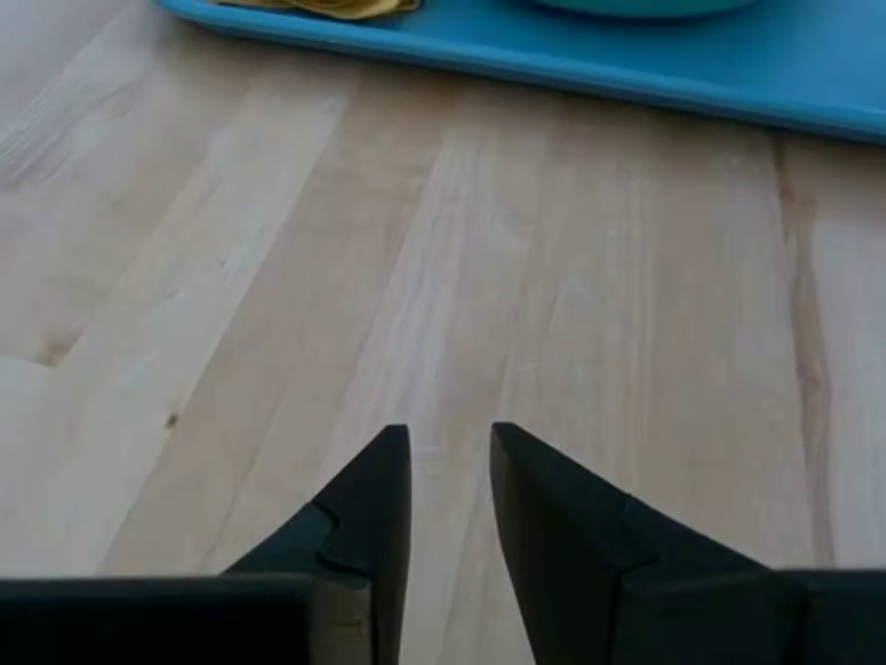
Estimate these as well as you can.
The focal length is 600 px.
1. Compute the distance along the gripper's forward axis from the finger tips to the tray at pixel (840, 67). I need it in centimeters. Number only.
22.0
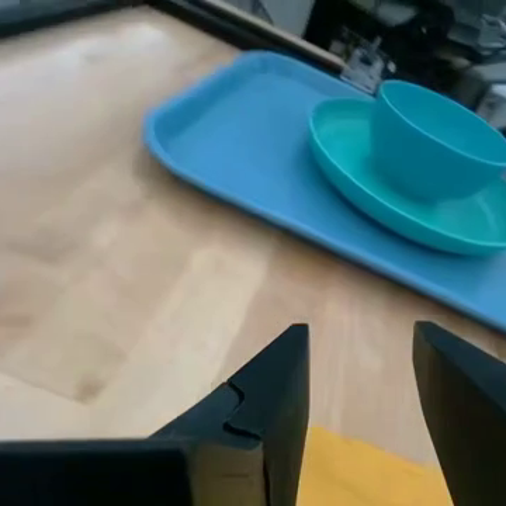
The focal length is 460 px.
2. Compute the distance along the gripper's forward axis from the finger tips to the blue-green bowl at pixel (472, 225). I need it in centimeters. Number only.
36.1
